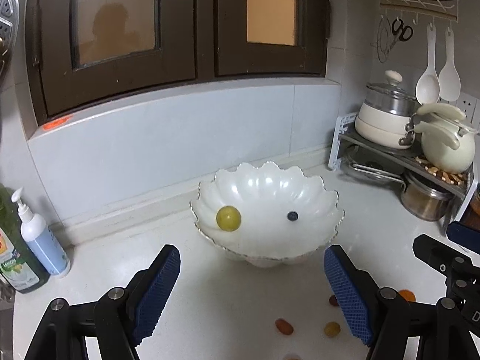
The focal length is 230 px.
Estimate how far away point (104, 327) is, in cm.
4.8
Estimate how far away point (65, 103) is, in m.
0.311
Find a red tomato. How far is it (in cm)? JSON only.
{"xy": [283, 327], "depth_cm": 26.9}
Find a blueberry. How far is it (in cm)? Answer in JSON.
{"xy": [292, 216], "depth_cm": 45.1}
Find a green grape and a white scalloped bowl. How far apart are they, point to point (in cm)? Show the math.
Green grape: pixel (228, 218), depth ≈ 41.1 cm
White scalloped bowl: pixel (314, 195), depth ≈ 47.4 cm
Difference in the image plane ≈ 17.9 cm
Depth difference = 47.4 - 41.1 = 6.3 cm
Total distance = √(difference in the image plane² + depth difference²) = √(17.9² + 6.3²) = 19.0 cm
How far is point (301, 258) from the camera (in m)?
0.317
